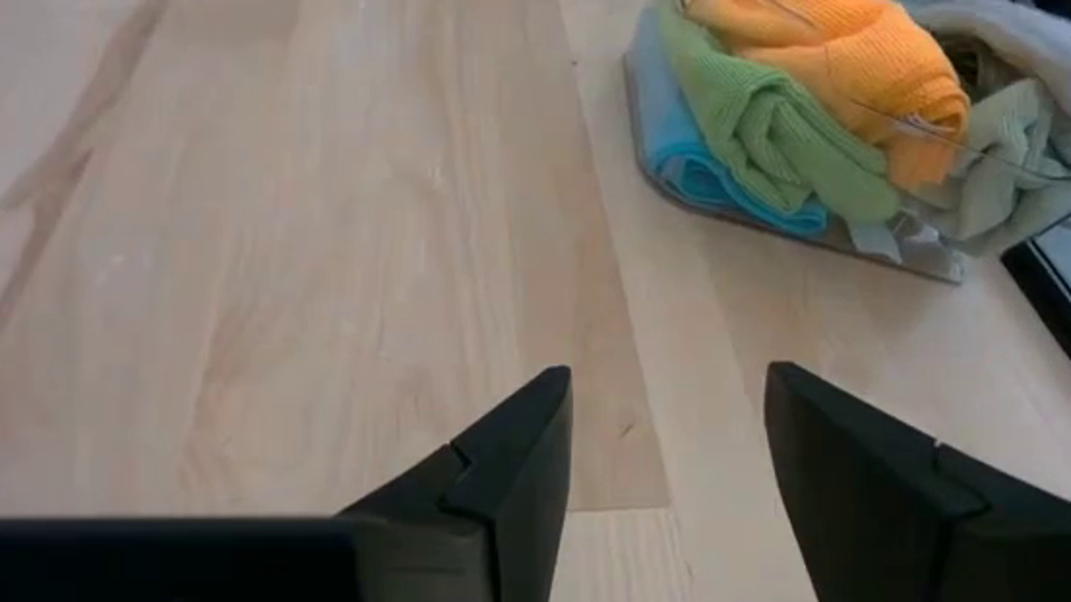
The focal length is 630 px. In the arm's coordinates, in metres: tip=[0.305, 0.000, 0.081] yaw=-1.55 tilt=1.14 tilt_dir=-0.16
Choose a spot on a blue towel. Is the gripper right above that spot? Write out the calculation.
Blue towel: at (692, 175)
Going straight down, the gripper lands at: (518, 563)
Error right in the image ≈ 0.060 m
Error up in the image ≈ 0.178 m
Image right, in the arm's axes = (cos(yaw), sin(yaw)) = (cos(-1.55), sin(-1.55)) = (0.021, -1.000)
Image up, in the arm's axes = (-sin(yaw), cos(yaw)) = (1.000, 0.021)
Move = error right × image right + error up × image up = 0.060 × (0.021, -1.000) + 0.178 × (1.000, 0.021) = (0.179, -0.056) m
Goal = tip + move = (0.305, 0.000) + (0.179, -0.056) = (0.484, -0.056) m
Length of the move = √(0.179² + (-0.056)²) = 0.188 m
Lined up (within 0.02 m)? 0.188 ≥ 0.02, so no
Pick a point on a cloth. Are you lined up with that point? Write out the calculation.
Cloth: at (795, 159)
Going straight down, the gripper lands at: (518, 563)
Error right in the image ≈ 0.098 m
Error up in the image ≈ 0.173 m
Image right, in the arm's axes = (cos(yaw), sin(yaw)) = (cos(-1.55), sin(-1.55)) = (0.021, -1.000)
Image up, in the arm's axes = (-sin(yaw), cos(yaw)) = (1.000, 0.021)
Move = error right × image right + error up × image up = 0.098 × (0.021, -1.000) + 0.173 × (1.000, 0.021) = (0.175, -0.094) m
Goal = tip + move = (0.305, 0.000) + (0.175, -0.094) = (0.480, -0.094) m
Length of the move = √(0.175² + (-0.094)²) = 0.199 m
Lined up (within 0.02 m)? 0.199 ≥ 0.02, so no
